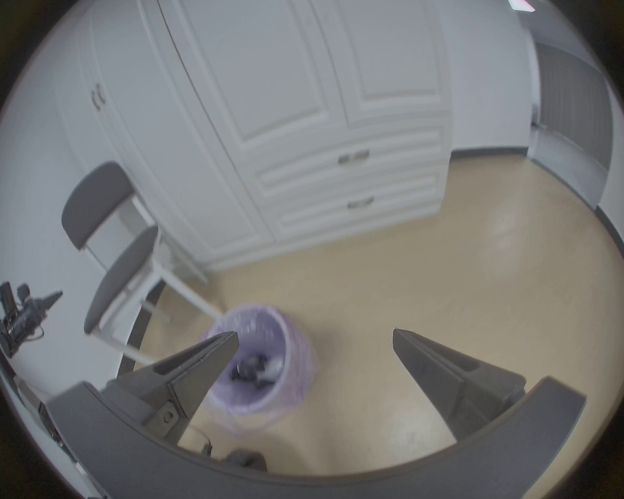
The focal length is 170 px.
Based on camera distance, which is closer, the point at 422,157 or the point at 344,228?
the point at 422,157

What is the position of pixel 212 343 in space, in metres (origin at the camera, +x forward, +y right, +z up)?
(0.068, -0.049, -0.046)

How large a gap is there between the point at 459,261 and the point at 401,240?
25.0cm

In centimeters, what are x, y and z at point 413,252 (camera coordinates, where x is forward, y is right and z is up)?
(60.3, 39.9, -1.1)

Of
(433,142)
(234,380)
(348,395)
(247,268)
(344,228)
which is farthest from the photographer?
(247,268)

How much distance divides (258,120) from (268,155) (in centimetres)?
11.5

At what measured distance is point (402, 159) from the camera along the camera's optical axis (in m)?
0.515

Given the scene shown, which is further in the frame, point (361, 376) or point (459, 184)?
point (459, 184)

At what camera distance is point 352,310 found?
534 millimetres

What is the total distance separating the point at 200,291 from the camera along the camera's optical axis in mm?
833

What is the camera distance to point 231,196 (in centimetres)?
59.2

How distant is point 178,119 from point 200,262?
2.343ft

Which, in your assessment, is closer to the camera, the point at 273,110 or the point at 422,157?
the point at 273,110

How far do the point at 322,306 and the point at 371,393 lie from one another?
316 millimetres

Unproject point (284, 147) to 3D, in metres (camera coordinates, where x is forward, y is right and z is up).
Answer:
(0.484, -0.087, 0.329)

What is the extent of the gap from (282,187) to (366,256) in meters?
0.422

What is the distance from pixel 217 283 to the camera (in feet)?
2.740

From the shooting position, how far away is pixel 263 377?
0.345 metres

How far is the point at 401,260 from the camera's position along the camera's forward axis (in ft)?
1.967

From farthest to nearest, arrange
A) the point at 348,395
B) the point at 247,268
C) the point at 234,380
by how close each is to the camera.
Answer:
the point at 247,268 → the point at 348,395 → the point at 234,380

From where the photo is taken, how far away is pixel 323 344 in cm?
48.3

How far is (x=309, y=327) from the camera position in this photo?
0.539 m

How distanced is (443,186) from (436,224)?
17.3cm
